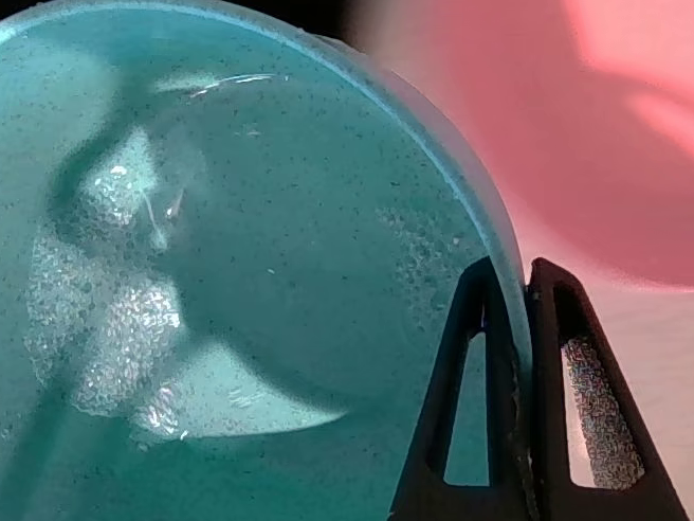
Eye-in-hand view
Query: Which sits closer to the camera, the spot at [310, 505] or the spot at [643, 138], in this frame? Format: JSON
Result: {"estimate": "spot at [310, 505]"}
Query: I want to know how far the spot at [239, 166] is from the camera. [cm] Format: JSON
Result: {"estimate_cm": 18.1}
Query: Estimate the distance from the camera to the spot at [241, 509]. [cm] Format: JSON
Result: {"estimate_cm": 18.0}
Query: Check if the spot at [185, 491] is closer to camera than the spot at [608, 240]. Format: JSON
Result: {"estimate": true}
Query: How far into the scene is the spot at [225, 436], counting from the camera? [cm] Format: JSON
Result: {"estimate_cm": 19.1}
